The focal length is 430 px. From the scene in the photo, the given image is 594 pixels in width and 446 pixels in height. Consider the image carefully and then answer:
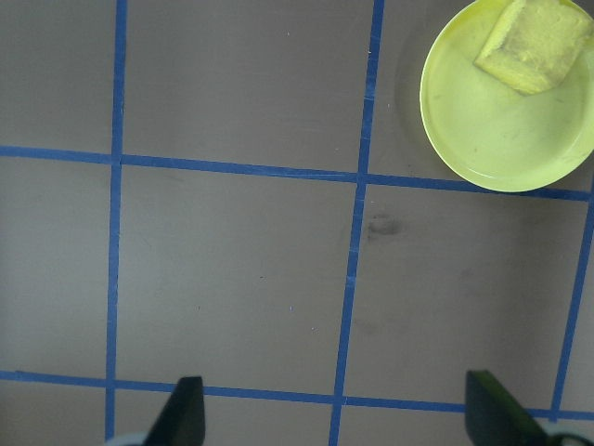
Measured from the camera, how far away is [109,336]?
45.4 cm

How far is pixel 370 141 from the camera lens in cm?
42.4

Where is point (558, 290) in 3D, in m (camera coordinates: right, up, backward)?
(0.270, -0.071, -0.449)

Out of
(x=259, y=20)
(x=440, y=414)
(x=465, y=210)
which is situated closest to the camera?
(x=259, y=20)

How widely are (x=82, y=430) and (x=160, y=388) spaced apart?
102 millimetres

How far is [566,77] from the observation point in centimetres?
41.2

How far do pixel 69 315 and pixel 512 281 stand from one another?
0.466 m

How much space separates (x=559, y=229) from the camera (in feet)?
1.440

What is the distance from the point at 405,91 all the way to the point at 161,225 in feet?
0.903

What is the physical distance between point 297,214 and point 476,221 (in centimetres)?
18.3

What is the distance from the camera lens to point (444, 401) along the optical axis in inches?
18.42

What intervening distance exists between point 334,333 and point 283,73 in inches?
10.57

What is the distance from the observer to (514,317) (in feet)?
1.488

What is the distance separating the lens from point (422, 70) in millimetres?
403

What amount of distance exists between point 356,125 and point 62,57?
0.290 m

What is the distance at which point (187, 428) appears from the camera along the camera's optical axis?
0.125 metres

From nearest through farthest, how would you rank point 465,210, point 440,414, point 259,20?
point 259,20, point 465,210, point 440,414

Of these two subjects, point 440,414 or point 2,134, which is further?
point 440,414

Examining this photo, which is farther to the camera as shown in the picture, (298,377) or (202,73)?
(298,377)

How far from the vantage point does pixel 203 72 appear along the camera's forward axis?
413 mm

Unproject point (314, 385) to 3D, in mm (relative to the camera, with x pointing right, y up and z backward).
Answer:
(14, -176, -464)

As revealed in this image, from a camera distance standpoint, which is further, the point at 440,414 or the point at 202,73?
the point at 440,414

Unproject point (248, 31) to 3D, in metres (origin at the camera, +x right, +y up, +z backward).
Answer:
(-0.050, 0.181, -0.407)
